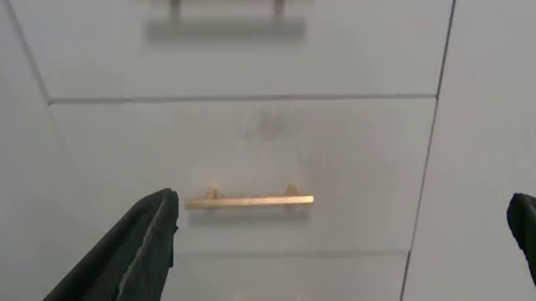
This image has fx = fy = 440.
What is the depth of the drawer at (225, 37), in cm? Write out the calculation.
Actual span ≈ 39.5 cm
Opposite edges: (26, 37), (445, 37)
Span in pixels = 445 - 26 = 419 px
Depth = focal length × actual span / span in pixels = 440 × 39.5 / 419 = 41.5 cm
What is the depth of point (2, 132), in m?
0.468
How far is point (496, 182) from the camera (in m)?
0.548
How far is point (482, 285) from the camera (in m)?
0.687
